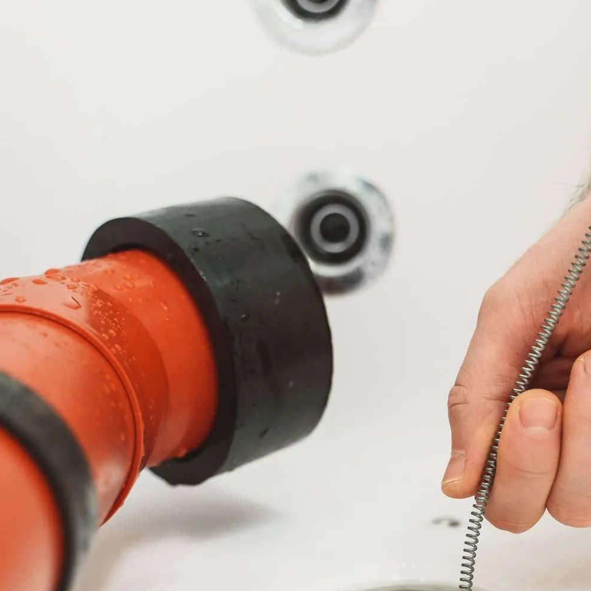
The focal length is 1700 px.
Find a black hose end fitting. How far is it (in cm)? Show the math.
Pixel: (240, 325)
Edges: (201, 202), (281, 447)
Size in pixels = sqrt((281 - 201)^2 + (447 - 202)^2) = 258 px
Actual size: about 8.1 cm
Depth = focal length * actual size / size in pixels = 1700 * 8.1 / 258 = 53.4 cm
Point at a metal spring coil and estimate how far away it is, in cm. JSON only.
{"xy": [492, 455], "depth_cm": 52.8}
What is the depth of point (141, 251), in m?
0.53
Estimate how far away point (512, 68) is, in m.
0.66
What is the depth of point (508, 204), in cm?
67.3
